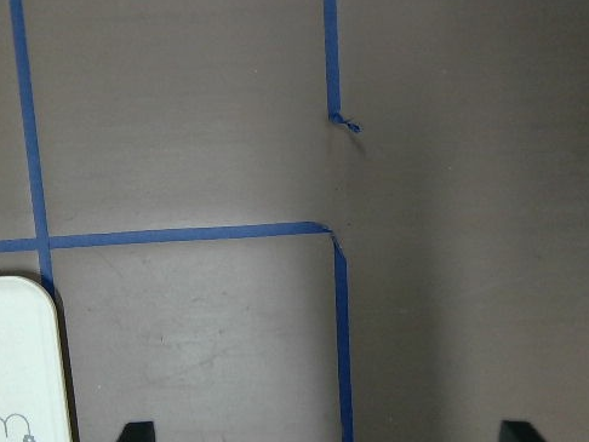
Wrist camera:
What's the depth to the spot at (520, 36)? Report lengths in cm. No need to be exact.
44 centimetres
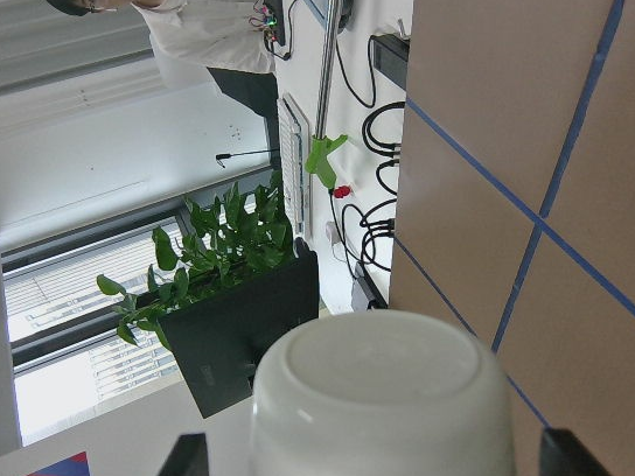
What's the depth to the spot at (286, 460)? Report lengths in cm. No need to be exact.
14 centimetres
